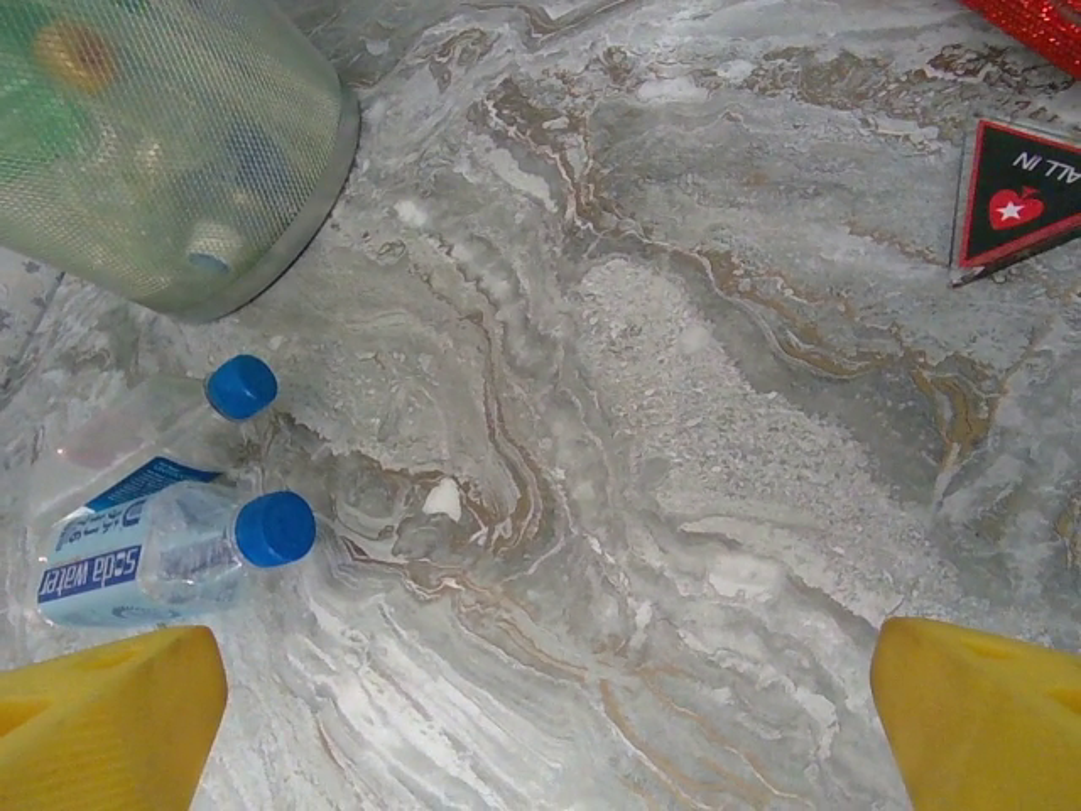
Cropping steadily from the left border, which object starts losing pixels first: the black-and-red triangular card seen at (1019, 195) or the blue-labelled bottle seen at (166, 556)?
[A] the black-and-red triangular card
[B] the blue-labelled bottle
B

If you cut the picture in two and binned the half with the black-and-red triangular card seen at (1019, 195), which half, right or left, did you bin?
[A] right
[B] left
A

